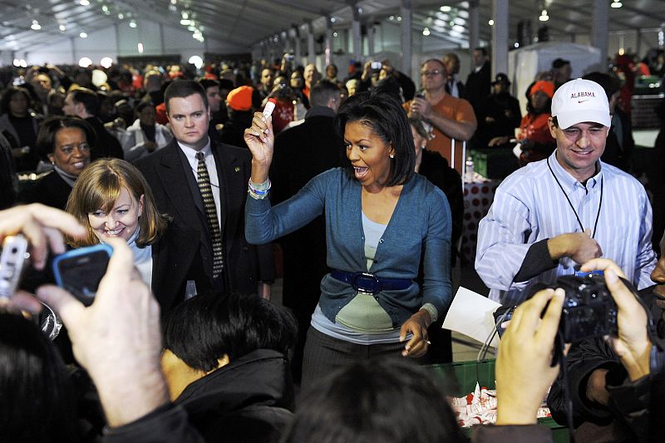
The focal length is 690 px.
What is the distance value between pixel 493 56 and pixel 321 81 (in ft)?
28.5

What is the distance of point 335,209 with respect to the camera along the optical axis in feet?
7.94

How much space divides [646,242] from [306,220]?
1140mm

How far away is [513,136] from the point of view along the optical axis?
836 cm

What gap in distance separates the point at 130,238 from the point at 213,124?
7.98 ft

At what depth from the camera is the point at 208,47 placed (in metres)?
54.0

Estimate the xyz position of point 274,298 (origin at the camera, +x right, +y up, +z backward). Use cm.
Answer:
(-47, -63, -562)

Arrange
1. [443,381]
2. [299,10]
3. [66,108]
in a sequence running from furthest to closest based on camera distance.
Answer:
[299,10] > [66,108] > [443,381]

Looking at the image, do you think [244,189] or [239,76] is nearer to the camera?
[244,189]

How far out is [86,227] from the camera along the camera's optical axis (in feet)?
7.99

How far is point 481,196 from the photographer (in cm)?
561

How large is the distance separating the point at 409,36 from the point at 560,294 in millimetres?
17073

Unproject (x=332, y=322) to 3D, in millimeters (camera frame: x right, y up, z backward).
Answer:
(1, -356, -2418)

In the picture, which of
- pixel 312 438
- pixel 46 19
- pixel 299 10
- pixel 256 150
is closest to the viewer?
pixel 312 438

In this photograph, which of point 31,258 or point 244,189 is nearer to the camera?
point 31,258

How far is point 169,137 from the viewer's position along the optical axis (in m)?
6.49

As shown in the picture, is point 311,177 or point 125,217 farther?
point 311,177

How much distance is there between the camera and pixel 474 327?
211 centimetres

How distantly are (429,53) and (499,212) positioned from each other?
14.2 m

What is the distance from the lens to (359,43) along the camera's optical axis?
21.5 metres

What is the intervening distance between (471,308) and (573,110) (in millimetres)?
697

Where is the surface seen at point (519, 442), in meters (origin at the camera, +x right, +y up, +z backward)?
(0.29, -0.34, -1.06)

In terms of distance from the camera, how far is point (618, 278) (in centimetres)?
127
